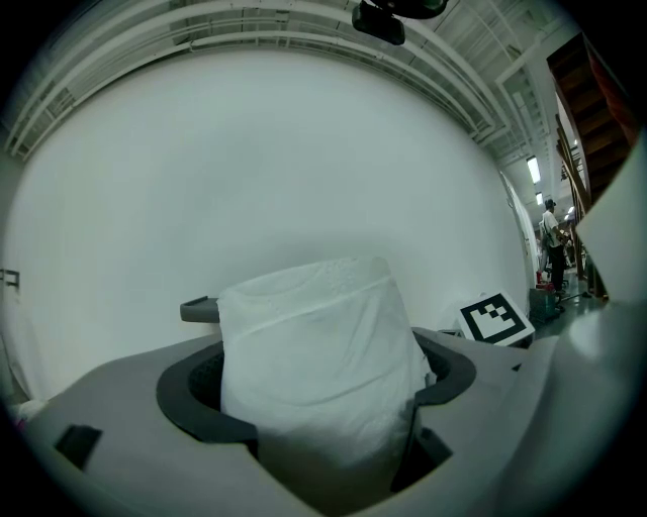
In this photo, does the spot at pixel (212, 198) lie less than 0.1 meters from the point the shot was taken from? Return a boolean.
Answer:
false
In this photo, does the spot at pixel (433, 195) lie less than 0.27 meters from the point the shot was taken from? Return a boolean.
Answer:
false
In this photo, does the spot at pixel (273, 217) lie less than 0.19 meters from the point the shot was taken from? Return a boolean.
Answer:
false
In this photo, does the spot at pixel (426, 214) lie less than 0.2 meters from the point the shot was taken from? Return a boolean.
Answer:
false
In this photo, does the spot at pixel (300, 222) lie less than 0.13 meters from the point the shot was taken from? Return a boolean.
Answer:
false
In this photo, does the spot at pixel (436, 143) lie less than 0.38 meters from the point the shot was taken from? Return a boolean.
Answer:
false
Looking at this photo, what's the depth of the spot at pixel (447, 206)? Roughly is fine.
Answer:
0.48 meters
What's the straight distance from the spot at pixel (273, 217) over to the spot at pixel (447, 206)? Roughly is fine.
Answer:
0.62 meters
